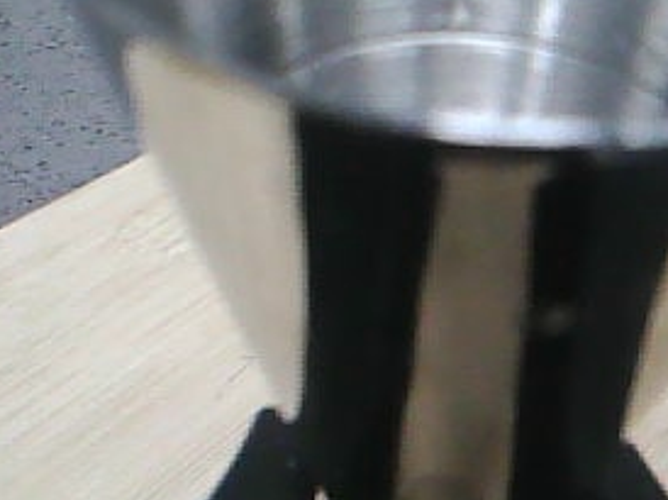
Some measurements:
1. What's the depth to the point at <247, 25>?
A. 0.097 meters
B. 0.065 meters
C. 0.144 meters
A
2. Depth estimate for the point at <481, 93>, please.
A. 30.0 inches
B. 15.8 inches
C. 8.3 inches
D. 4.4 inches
D
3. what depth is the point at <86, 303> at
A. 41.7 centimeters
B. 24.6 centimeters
B
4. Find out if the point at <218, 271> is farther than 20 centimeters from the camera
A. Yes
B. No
B
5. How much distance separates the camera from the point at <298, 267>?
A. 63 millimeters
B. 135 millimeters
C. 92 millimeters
A
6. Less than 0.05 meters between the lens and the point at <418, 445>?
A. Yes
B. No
B
